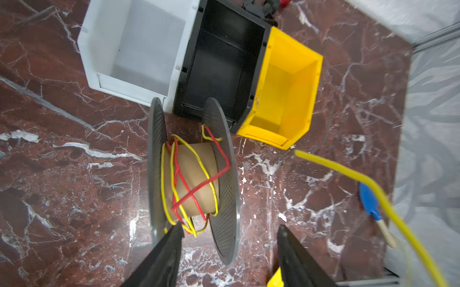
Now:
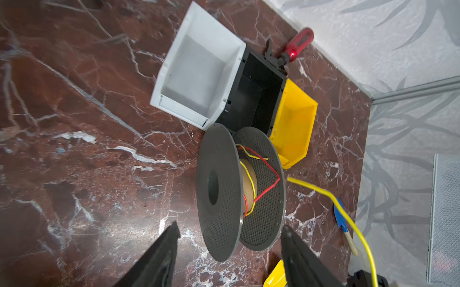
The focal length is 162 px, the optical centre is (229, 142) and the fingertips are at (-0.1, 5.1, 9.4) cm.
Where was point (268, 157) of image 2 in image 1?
[221, 137]
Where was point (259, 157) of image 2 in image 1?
[212, 138]
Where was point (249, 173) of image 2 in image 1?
[202, 160]
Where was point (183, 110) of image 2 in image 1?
[133, 89]
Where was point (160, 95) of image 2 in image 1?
[95, 73]
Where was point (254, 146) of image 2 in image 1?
[210, 124]
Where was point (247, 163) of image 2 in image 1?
[208, 147]
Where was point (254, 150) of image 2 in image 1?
[210, 129]
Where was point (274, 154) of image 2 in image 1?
[224, 132]
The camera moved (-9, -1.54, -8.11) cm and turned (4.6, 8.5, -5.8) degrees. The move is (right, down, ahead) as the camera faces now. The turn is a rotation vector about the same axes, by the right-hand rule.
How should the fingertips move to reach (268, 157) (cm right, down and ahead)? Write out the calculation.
In image 1: (221, 137)
Lens distortion: small
Without the rotation = (221, 137) rotated by (-4.6, -8.5, 5.8) degrees = (196, 148)
Parallax in x = 196 - 268 = -72 px
Pixels from centre = 196 - 229 = -33 px
Depth = (focal length · move right - pixels from centre · move ahead) / parallax = (162 · (-9) - (-33) · (-8.11)) / (-72) = (-1458 - 267.63) / (-72) = -1725.63 / (-72) = 24.0 cm
Right of the camera ≈ 5.9 cm
Down from the camera ≈ 2.1 cm
Offset = (right, down, depth) - fingertips = (5.9, 2.1, 24.0) - (-0.1, 5.1, 9.4) = (6.0, -3.0, 14.6) cm
Between the fingers? no
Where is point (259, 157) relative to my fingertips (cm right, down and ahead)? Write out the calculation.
In image 1: (212, 138)
Lens distortion: small
Without the rotation = (212, 138) rotated by (-4.6, -8.5, 5.8) degrees = (187, 148)
Parallax in x = 187 - 259 = -72 px
Pixels from centre = 187 - 229 = -42 px
Depth = (focal length · move right - pixels from centre · move ahead) / parallax = (162 · (-9) - (-42) · (-8.11)) / (-72) = (-1458 - 340.62) / (-72) = -1798.62 / (-72) = 25.0 cm
Right of the camera ≈ 4.7 cm
Down from the camera ≈ 2.1 cm
Offset = (right, down, depth) - fingertips = (4.7, 2.1, 25.0) - (-0.1, 5.1, 9.4) = (4.8, -3.0, 15.6) cm
Between the fingers? no
